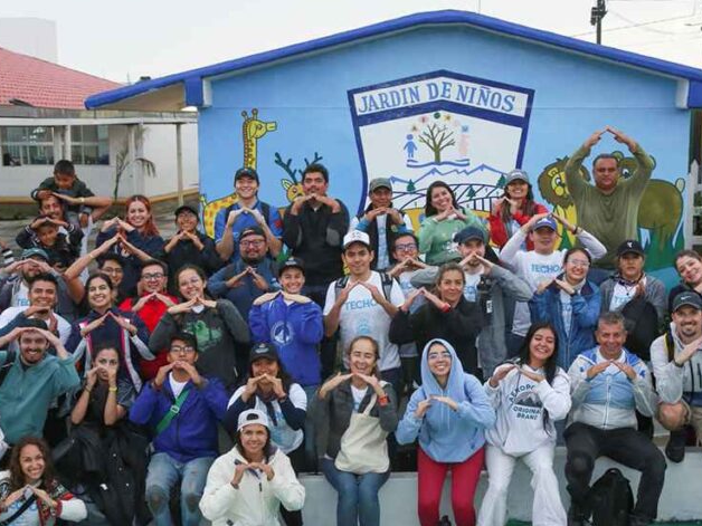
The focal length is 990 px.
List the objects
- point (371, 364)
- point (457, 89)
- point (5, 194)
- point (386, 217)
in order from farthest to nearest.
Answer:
point (5, 194)
point (457, 89)
point (386, 217)
point (371, 364)

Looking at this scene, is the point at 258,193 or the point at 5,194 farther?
the point at 5,194

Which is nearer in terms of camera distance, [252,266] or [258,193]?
[252,266]

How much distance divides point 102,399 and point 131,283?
1389 millimetres

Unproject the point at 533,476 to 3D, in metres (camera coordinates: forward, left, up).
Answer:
(5.88, -1.10, -1.28)

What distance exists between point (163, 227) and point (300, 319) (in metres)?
17.1

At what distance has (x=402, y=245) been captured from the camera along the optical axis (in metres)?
6.72

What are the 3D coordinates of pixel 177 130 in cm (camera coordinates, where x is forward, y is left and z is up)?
(2657, 464, 355)

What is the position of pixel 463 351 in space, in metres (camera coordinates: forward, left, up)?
(6.34, -0.72, -0.57)

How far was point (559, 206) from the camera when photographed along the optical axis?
9.40m

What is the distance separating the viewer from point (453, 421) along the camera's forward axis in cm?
588

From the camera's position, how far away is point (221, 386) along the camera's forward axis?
603 cm

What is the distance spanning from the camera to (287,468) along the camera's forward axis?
5648 millimetres

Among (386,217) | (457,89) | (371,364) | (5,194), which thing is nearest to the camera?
(371,364)

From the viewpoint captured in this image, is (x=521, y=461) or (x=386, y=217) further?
(x=386, y=217)

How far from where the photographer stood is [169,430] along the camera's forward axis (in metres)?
5.98

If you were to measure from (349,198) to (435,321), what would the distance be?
340 centimetres

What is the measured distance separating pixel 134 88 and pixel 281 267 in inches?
135

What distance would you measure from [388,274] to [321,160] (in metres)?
3.06

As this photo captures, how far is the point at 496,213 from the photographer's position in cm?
754

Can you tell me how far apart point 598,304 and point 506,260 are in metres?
0.73

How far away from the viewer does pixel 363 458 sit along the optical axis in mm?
5895

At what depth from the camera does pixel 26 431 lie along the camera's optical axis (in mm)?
5882
